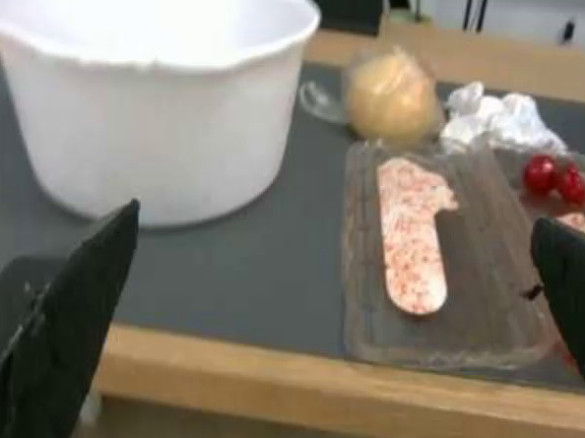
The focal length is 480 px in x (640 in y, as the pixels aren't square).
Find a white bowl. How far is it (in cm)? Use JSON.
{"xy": [100, 74], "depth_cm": 24.4}
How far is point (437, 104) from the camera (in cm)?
42.2
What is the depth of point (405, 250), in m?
0.303
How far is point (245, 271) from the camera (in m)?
0.288
